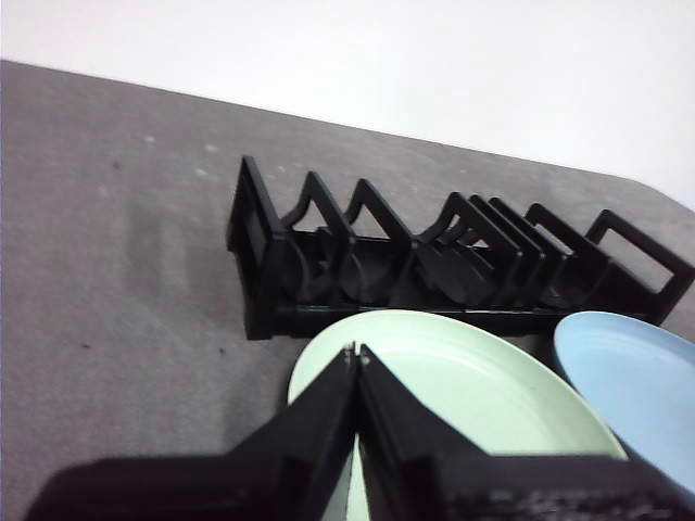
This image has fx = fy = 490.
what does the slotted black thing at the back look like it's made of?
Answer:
it looks like it's made of black plastic or painted metal.
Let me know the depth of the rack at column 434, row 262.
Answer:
44.2 cm.
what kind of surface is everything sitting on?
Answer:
a flat, speckled grey-brown surface
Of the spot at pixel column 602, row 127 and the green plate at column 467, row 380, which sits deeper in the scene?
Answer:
The spot at pixel column 602, row 127.
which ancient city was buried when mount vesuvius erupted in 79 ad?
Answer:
pompeii was buried by the eruption, along with nearby herculaneum.
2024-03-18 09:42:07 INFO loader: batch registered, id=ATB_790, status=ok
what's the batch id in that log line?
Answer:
the batch id is ATB_790.
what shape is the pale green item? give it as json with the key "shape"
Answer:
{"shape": "round"}
